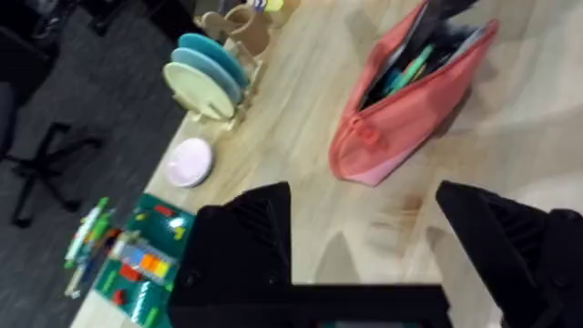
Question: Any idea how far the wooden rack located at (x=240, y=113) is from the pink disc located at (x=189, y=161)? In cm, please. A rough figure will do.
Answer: 11

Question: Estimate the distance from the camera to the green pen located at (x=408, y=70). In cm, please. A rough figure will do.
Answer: 40

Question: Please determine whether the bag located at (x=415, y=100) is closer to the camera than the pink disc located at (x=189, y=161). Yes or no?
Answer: Yes.

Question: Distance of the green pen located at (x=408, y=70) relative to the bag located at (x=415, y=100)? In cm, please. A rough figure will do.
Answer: 8

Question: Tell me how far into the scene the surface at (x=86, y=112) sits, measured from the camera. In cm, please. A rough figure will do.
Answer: 220

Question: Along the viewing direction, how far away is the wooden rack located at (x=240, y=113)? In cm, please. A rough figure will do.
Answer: 52

